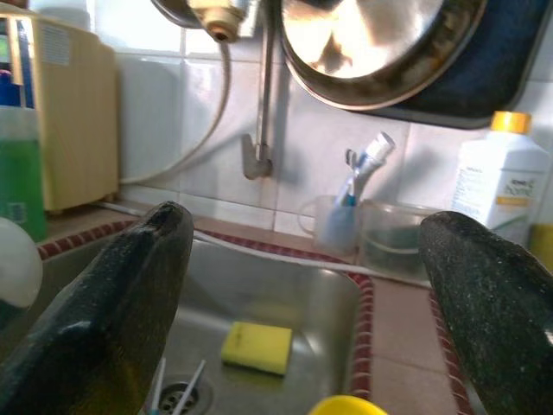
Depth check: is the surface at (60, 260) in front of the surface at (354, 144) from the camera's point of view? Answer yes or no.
Yes
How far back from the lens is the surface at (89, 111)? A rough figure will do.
22 inches
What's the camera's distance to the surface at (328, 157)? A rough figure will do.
22 inches
